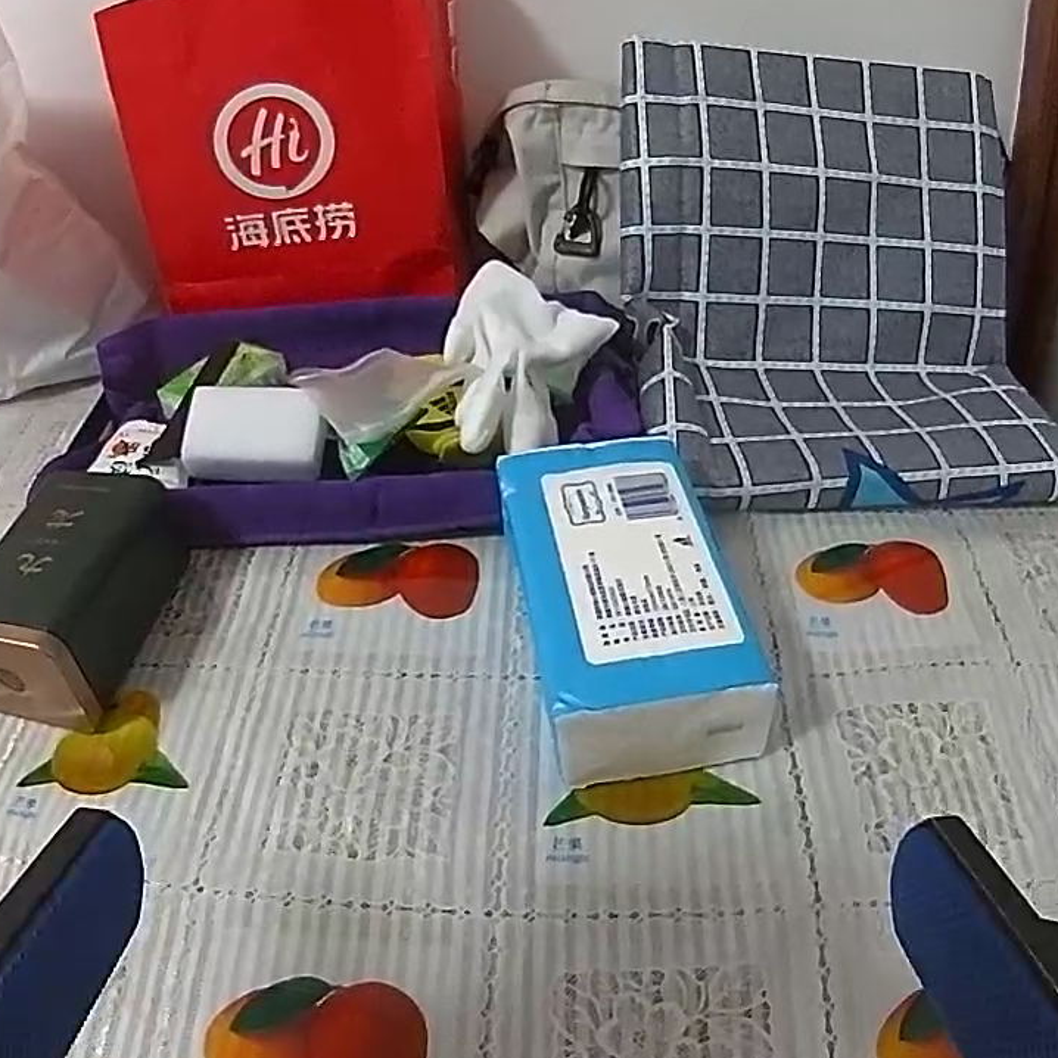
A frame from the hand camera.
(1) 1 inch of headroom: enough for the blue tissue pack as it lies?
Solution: no
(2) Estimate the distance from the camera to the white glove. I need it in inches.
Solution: 19.4 inches
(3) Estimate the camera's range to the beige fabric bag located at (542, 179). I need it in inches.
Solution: 23.3 inches
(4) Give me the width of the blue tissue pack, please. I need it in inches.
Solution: 3.4 inches
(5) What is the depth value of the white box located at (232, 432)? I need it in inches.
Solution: 19.6 inches
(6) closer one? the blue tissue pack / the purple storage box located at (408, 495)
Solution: the blue tissue pack
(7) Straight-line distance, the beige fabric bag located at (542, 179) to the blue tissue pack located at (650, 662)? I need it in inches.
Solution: 15.6 inches
